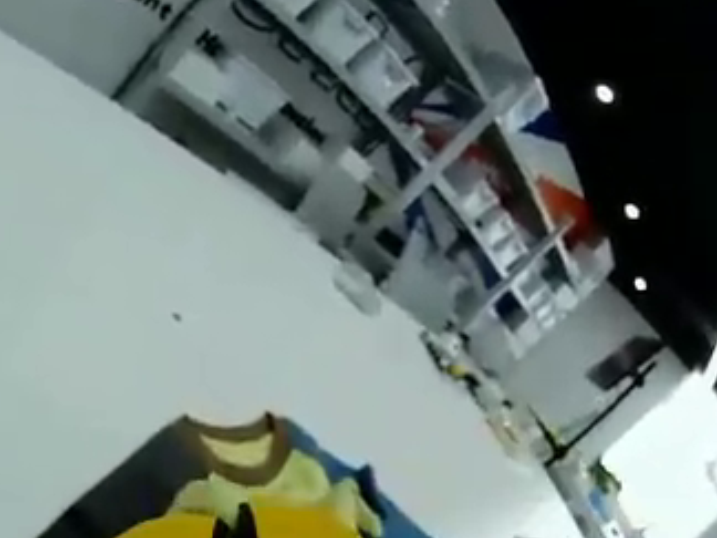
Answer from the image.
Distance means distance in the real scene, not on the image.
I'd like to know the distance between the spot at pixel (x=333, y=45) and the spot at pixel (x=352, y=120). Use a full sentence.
The spot at pixel (x=352, y=120) lies at a distance from the spot at pixel (x=333, y=45) of about 0.98 m.
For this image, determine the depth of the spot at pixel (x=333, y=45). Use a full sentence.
The distance between the lens and the spot at pixel (x=333, y=45) is 2.05 m.
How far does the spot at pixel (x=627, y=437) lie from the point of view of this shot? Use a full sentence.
Measured from the camera, the spot at pixel (x=627, y=437) is 4.87 m away.
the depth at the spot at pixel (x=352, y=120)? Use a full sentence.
In camera coordinates, the spot at pixel (x=352, y=120) has a depth of 3.02 m.
